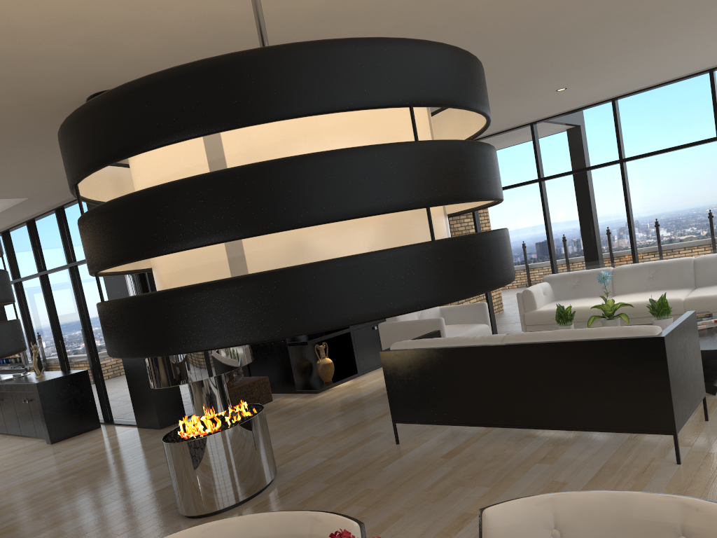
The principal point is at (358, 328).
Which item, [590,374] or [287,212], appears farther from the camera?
[590,374]

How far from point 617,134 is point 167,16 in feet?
18.8

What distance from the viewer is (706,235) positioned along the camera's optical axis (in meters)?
6.75

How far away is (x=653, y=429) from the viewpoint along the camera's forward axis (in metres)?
3.57

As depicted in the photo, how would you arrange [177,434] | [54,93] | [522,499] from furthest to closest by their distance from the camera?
[177,434] → [54,93] → [522,499]

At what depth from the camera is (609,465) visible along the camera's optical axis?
12.1 feet

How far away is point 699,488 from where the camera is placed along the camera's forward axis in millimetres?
3189

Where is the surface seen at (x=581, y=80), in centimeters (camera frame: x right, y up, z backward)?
(211, 233, -584)

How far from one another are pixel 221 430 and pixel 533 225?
538 cm

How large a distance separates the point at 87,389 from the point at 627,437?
242 inches

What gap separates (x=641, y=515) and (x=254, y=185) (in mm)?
1309

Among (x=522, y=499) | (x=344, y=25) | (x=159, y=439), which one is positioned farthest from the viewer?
(x=159, y=439)

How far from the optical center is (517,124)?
7598 mm

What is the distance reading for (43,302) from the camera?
8356 millimetres

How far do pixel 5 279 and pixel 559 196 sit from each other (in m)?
7.39

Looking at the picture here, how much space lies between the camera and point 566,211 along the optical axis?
7.65 m

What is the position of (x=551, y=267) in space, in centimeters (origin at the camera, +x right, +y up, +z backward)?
(245, 78, -786)

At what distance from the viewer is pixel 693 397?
151 inches

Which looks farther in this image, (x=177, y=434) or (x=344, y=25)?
(x=177, y=434)

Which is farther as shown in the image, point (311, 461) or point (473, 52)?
point (311, 461)

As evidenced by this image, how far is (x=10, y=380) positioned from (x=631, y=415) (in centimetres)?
747

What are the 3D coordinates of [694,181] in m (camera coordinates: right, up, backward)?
(3.65, 1.60, -6.71)

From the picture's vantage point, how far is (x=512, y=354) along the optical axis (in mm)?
4049
